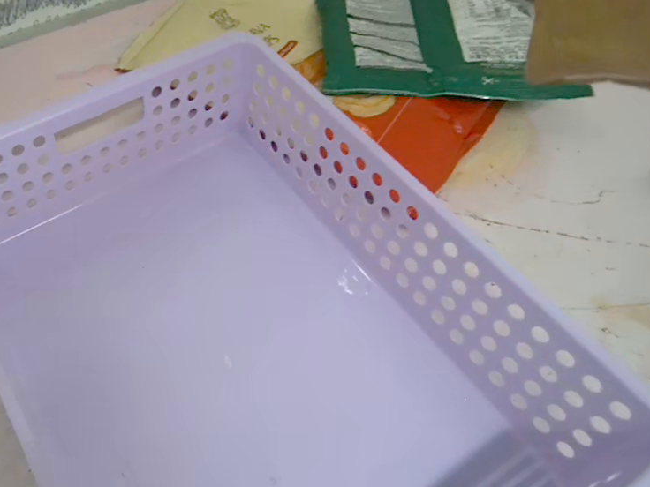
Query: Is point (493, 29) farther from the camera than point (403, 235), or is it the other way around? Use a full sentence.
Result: Of point (493, 29) and point (403, 235), the one sitting further away is point (493, 29).
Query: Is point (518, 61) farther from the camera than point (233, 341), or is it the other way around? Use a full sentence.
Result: Of point (518, 61) and point (233, 341), the one sitting further away is point (518, 61).
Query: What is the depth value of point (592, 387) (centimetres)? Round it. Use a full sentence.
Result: Point (592, 387) sits 34 cm from the camera.
